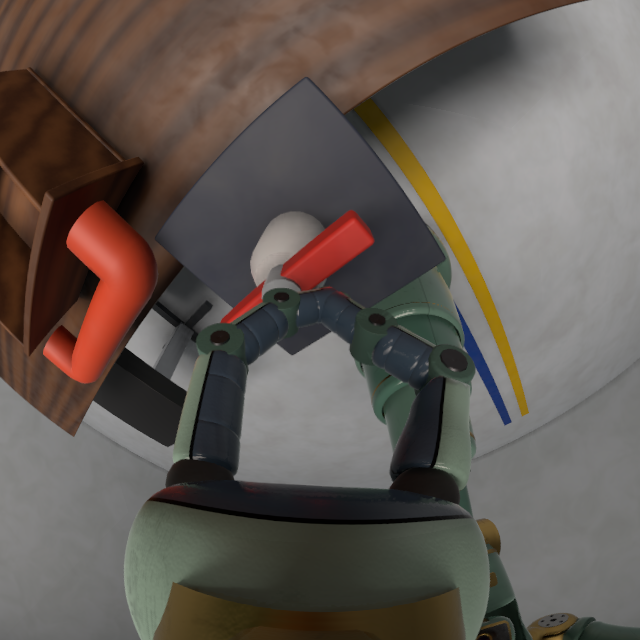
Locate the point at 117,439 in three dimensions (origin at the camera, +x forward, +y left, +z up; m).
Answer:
(2.387, 2.245, -1.325)

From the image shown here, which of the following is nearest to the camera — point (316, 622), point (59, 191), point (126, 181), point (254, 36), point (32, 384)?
point (316, 622)

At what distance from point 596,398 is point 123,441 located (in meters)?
4.871

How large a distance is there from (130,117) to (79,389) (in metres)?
0.514

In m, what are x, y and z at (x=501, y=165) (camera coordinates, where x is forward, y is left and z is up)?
(0.794, -0.676, 0.575)

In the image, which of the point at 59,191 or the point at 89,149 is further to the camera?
the point at 89,149

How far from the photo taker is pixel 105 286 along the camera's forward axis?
0.146 m

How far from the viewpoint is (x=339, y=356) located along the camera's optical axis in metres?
1.412

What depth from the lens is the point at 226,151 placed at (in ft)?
0.432

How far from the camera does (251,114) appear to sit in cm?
16.8

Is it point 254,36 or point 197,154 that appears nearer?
point 254,36

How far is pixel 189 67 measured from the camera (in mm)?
138

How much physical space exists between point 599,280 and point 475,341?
0.898m

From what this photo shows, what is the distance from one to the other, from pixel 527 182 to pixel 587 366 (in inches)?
67.28

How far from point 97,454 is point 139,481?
1.898 feet

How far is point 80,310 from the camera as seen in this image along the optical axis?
0.939 feet

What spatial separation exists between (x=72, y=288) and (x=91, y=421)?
3.150 meters

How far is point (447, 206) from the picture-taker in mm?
922

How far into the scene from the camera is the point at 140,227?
222mm

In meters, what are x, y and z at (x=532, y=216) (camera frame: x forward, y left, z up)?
(0.900, -0.891, 0.434)

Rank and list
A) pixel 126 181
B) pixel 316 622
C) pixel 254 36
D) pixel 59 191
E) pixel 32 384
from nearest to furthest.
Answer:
pixel 316 622, pixel 59 191, pixel 254 36, pixel 126 181, pixel 32 384

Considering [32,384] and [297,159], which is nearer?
[297,159]

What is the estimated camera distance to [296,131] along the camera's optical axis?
4.95 inches
